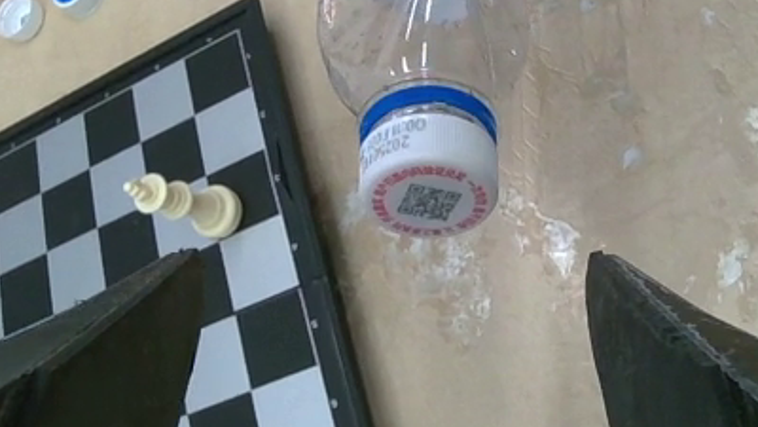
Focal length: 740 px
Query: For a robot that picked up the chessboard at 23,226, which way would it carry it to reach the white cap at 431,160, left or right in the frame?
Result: Right.
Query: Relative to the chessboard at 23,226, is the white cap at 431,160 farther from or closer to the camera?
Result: Closer.
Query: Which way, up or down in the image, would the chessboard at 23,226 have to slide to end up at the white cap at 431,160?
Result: Up.
